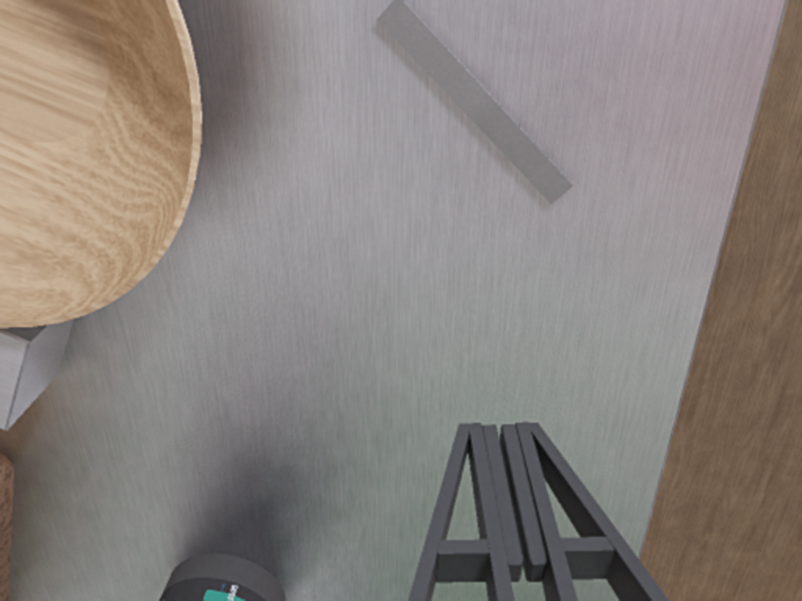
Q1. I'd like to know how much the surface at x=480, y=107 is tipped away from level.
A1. 0 degrees

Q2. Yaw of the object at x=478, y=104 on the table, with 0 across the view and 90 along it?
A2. 45 degrees

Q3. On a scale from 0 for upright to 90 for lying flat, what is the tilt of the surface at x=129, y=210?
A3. 45 degrees

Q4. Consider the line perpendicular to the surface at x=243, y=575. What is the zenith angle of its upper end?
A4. 90 degrees

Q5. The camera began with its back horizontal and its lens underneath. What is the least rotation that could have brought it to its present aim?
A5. 30 degrees

